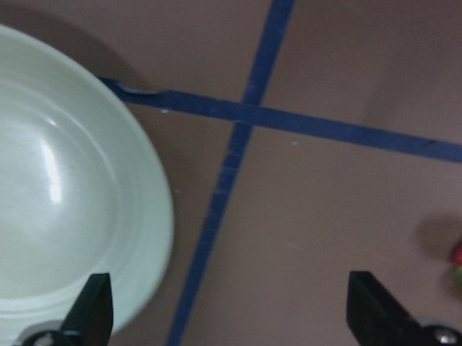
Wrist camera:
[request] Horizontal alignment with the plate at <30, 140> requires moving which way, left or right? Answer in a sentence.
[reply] With the gripper as reference, the plate at <30, 140> sits to the left.
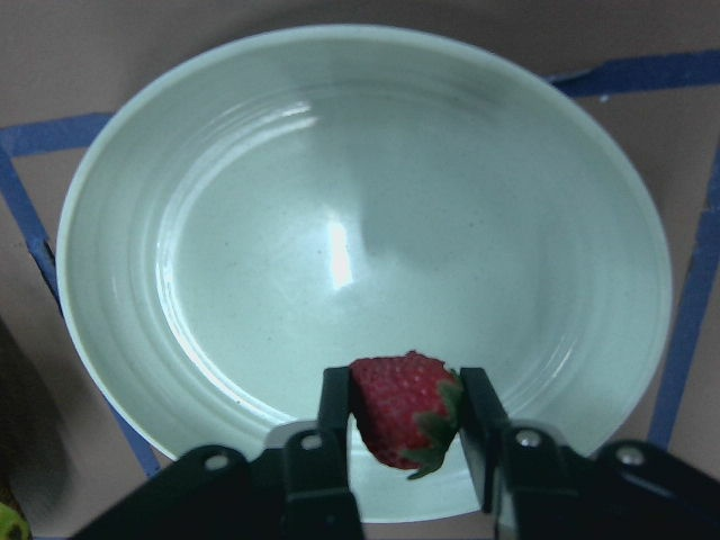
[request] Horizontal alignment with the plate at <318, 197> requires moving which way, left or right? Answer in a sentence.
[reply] With the gripper as reference, the plate at <318, 197> sits to the left.
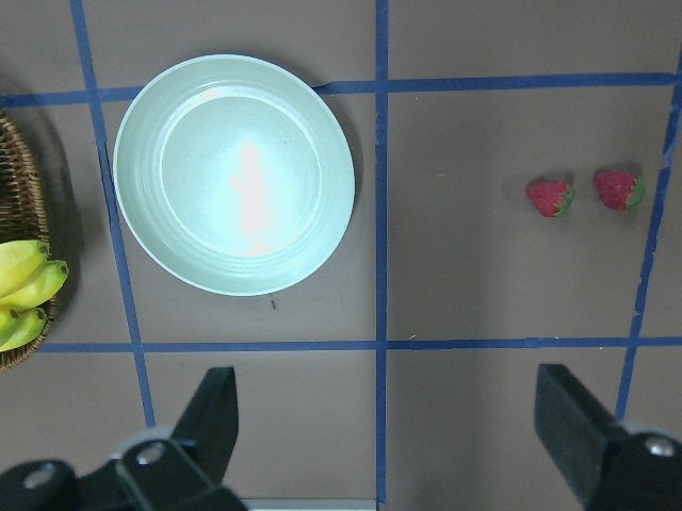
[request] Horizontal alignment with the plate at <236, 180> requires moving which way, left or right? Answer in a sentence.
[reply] With the gripper as reference, the plate at <236, 180> sits to the left.
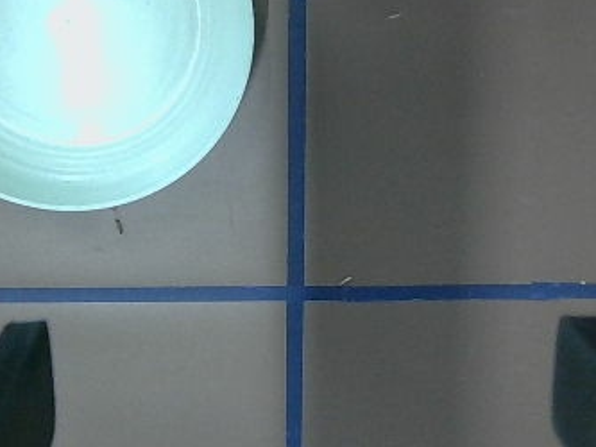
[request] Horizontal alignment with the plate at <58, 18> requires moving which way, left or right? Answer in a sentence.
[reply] With the gripper as reference, the plate at <58, 18> sits to the left.
